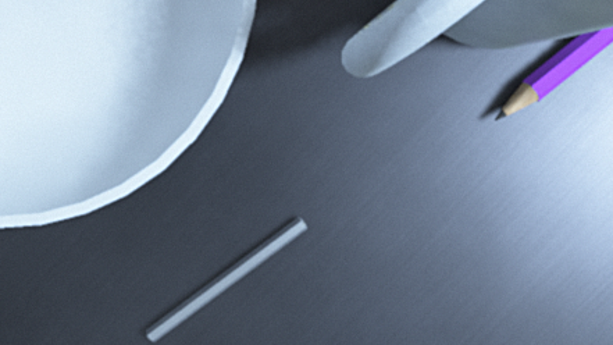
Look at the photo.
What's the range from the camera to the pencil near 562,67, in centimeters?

19.6 cm.

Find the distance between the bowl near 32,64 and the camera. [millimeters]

187 mm.

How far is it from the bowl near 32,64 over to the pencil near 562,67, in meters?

0.167 m.

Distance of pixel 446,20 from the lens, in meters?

0.118 m.

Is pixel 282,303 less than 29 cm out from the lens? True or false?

True.

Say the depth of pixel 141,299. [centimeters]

20.2 cm.

